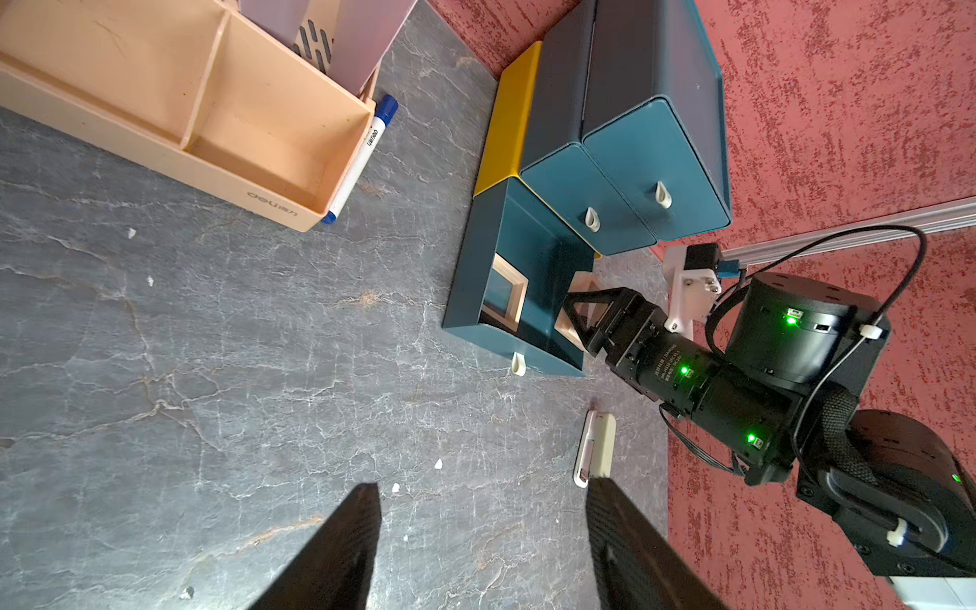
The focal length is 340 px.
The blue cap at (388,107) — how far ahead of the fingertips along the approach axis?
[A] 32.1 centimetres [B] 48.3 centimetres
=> [A]
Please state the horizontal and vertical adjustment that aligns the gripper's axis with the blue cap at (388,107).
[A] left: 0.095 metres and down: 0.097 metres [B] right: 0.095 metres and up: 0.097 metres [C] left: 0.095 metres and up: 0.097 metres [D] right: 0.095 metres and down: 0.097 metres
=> [C]
